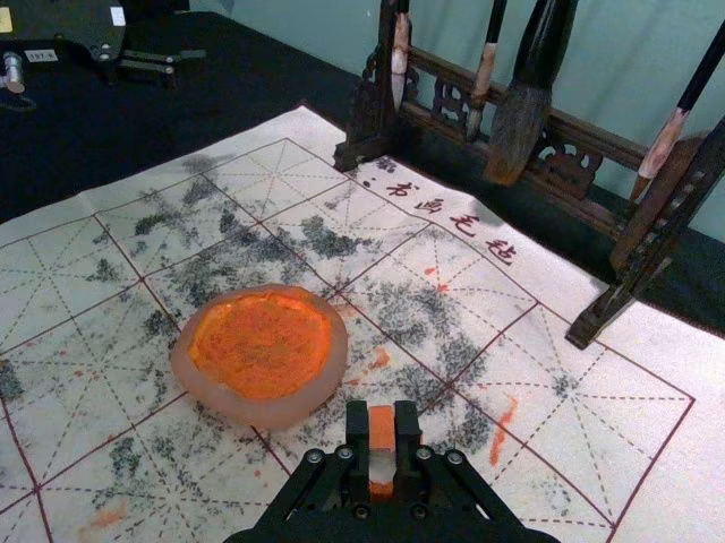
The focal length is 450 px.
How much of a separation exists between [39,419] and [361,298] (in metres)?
0.200

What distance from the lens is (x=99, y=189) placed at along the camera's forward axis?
1.294 feet

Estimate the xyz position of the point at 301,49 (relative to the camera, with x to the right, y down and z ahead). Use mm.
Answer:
(-82, -316, 628)

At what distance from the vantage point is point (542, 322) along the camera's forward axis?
29.1 centimetres

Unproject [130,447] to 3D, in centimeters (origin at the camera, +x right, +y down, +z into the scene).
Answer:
(-12.1, 9.3, 23.5)

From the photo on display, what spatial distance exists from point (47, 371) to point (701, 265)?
1.472ft

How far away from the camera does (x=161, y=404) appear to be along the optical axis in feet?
0.828

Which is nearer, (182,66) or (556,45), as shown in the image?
(556,45)

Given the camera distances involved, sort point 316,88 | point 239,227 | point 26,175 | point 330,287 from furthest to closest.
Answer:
point 316,88 > point 26,175 > point 239,227 > point 330,287

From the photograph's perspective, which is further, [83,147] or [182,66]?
[83,147]

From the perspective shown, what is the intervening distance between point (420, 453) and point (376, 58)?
324 millimetres

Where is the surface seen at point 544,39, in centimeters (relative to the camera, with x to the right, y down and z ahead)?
(10.0, -12.7, 24.0)

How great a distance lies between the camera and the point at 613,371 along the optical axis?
0.266 meters

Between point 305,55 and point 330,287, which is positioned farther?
point 305,55

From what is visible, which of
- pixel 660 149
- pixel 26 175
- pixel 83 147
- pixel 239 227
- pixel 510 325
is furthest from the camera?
pixel 83 147

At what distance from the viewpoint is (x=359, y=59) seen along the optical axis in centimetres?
55.2

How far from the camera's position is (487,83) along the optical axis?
0.967 ft

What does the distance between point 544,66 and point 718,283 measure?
20.6 cm

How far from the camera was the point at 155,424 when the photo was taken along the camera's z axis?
0.244 m

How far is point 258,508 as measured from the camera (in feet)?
0.706

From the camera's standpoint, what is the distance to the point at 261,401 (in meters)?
0.232

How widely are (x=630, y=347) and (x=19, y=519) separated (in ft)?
1.128

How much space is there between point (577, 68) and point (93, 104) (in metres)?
0.506
